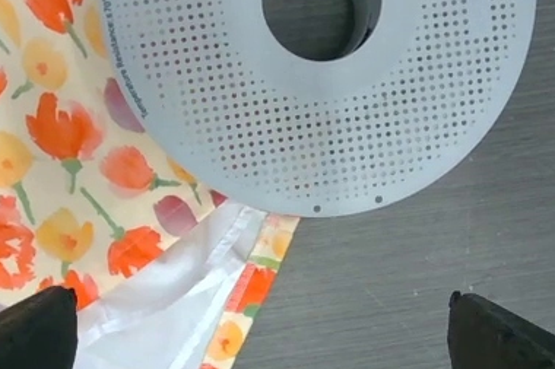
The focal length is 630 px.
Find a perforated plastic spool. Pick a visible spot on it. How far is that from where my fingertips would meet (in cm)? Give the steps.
Where the fingertips would meet: pixel (260, 304), depth ≈ 14.9 cm
Perforated plastic spool: pixel (414, 94), depth ≈ 29.4 cm
Forward = object depth − fingertip depth = 29.4 − 14.9 = 14.5 cm
Right of the fingertips ≈ 6.9 cm
Down from the fingertips ≈ -8.1 cm
Total distance = √(forward² + right² + down²) = √(14.5² + 6.9² + (-8.1)²) = 18.0 cm
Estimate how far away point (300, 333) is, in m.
0.383
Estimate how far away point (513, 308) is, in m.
0.390
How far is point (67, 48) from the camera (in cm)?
33.1
